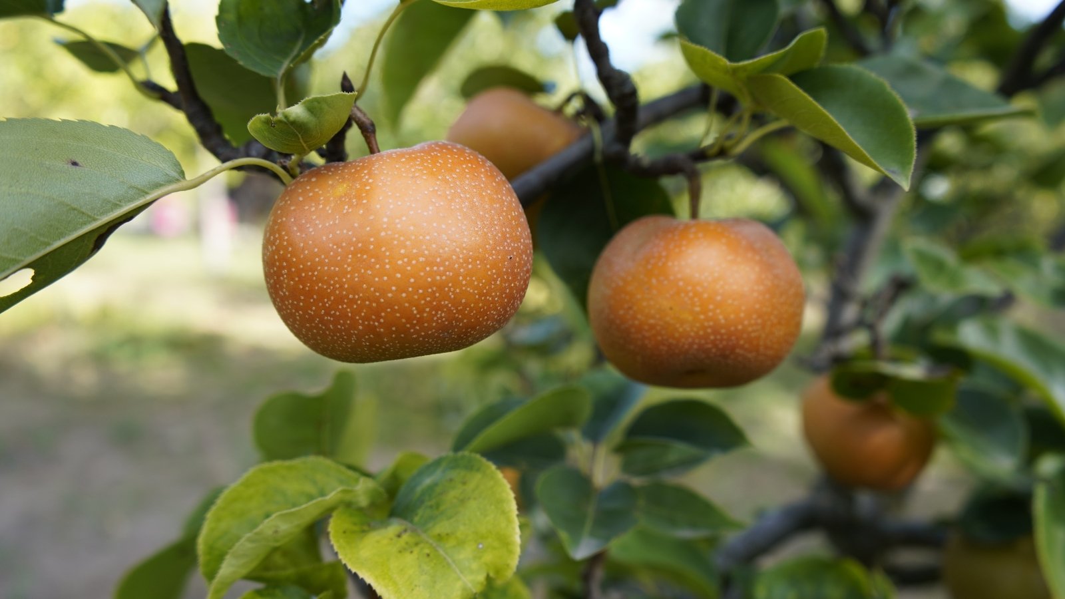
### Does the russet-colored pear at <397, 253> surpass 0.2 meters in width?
nope

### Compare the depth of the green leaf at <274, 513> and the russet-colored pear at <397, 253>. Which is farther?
the green leaf

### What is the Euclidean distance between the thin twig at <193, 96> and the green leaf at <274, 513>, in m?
0.143 meters

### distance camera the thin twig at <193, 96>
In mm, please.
355 millimeters

